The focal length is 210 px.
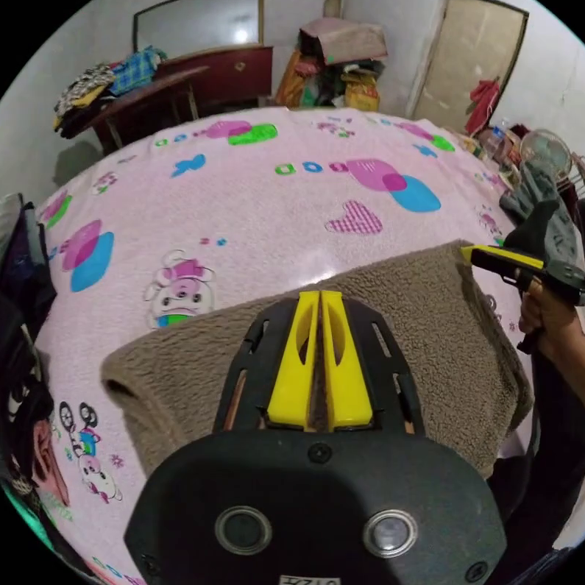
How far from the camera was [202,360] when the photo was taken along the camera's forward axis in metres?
0.184

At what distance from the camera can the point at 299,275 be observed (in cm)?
27.0

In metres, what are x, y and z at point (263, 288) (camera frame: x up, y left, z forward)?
(0.006, 0.037, 0.262)

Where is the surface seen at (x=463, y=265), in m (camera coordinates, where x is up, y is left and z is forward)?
(0.043, -0.256, 0.241)

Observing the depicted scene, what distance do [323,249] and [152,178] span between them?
42.2 centimetres

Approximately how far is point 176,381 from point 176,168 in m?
0.443

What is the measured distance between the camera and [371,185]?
35.7 cm

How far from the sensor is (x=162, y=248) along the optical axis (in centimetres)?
28.8

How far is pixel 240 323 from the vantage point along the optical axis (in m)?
0.196

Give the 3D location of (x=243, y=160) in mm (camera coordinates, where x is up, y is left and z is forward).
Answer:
(277, 107, 381)

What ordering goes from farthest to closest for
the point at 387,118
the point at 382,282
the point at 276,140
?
the point at 387,118 > the point at 276,140 > the point at 382,282

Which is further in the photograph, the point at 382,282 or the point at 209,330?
the point at 382,282

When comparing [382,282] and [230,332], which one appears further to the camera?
[382,282]

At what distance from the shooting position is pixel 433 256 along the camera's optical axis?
246 millimetres

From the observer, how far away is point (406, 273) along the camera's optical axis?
0.761ft

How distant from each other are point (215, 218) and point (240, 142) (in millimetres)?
260

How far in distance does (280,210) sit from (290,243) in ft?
0.222

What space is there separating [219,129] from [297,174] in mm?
325

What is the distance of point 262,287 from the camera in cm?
26.3

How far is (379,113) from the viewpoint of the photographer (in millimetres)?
558

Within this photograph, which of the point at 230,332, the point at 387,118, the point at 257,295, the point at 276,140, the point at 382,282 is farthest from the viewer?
the point at 387,118

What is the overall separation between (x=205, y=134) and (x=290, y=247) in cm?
46.2

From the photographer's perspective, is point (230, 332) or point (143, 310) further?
point (143, 310)
